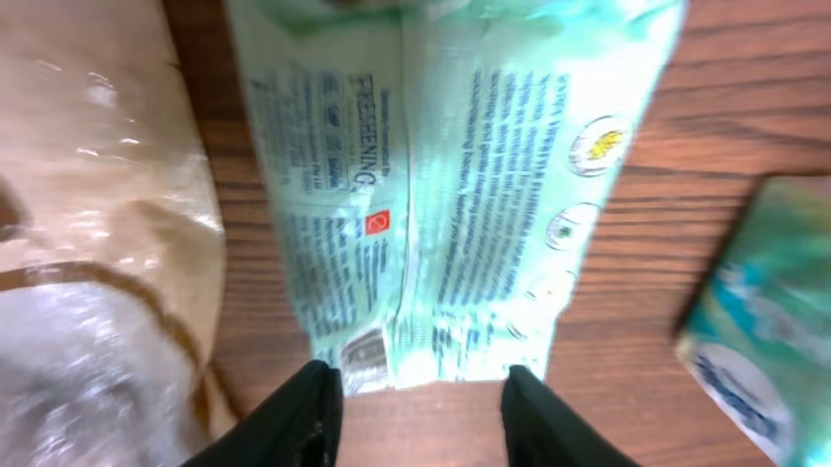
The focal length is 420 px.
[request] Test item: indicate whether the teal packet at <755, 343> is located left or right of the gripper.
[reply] right
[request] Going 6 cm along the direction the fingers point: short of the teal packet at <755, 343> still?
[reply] no
